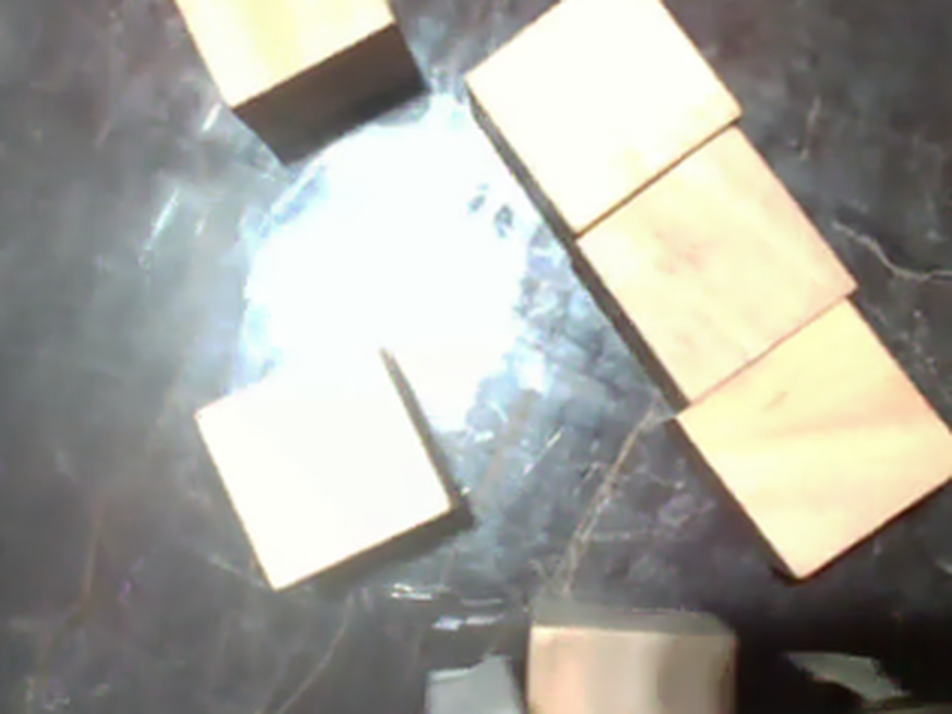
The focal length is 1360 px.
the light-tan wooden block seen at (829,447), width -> I'd say 3.1cm.
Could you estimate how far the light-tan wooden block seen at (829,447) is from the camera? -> Roughly 21.0cm.
